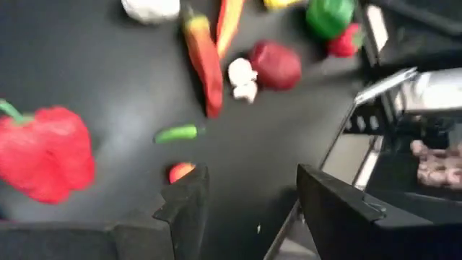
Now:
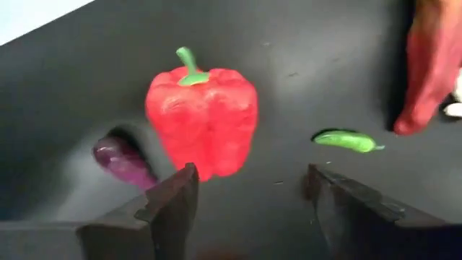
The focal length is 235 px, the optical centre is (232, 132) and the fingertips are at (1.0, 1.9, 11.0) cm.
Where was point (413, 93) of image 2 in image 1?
[205, 89]
